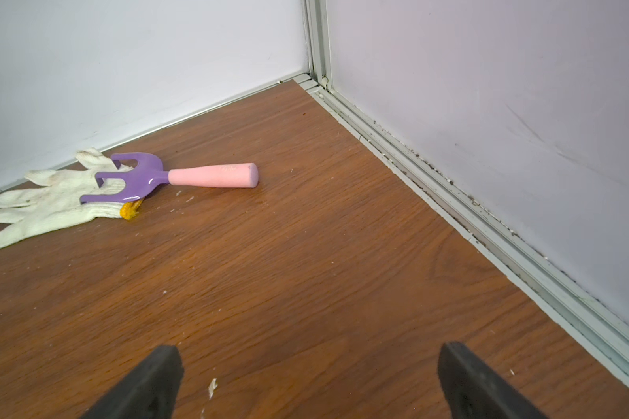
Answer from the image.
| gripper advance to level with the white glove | 242 millimetres. |
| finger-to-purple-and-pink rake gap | 292 millimetres. |
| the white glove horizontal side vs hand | Left. |
